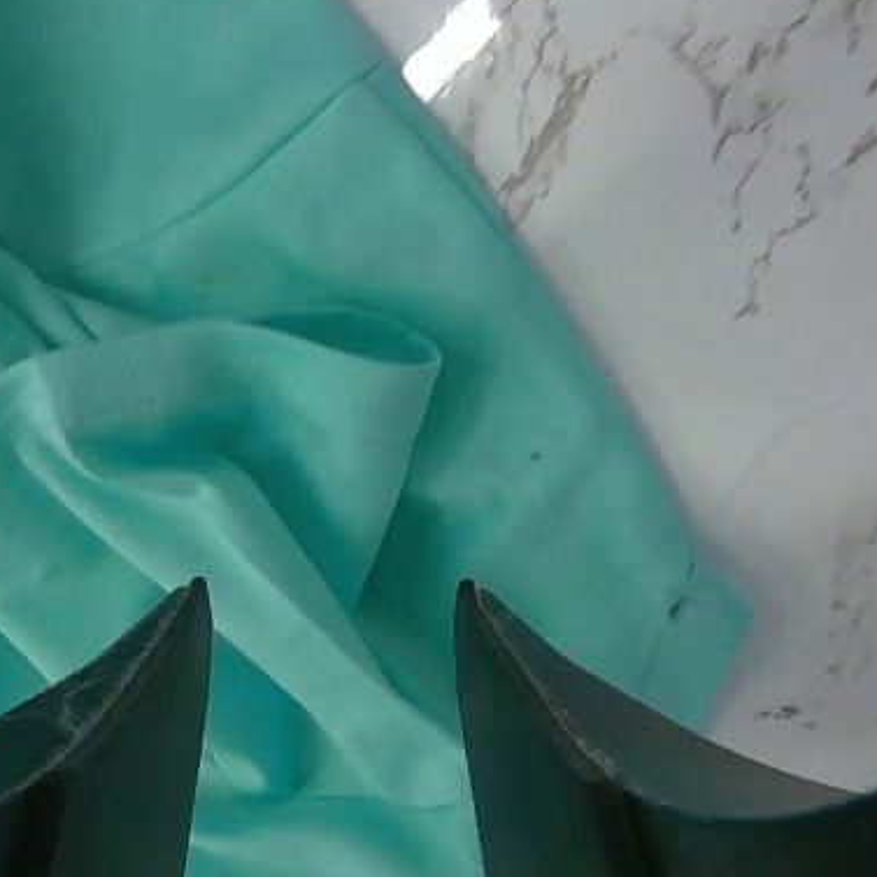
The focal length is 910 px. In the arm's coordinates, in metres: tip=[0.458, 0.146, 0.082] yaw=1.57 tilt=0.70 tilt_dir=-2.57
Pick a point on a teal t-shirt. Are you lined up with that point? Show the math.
Teal t-shirt: pixel (133, 396)
Where the gripper would land if it went straight down: (449, 507)
Offset right in the image: about -0.057 m
Offset up in the image: about 0.028 m
Image right, in the arm's axes = (cos(yaw), sin(yaw)) = (cos(1.57), sin(1.57)) = (0.001, 1.000)
Image up, in the arm's axes = (-sin(yaw), cos(yaw)) = (-1.000, 0.001)
Move = offset right * image right + offset up * image up = -0.057 * (0.001, 1.000) + 0.028 * (-1.000, 0.001) = (-0.028, -0.057) m
New position = tip + move = (0.458, 0.146) + (-0.028, -0.057) = (0.430, 0.089) m
Distance to move = sqrt((-0.028)^2 + (-0.057)^2) = 0.064 m
Lined up (within 0.02 m)? 0.064 >= 0.02, so no
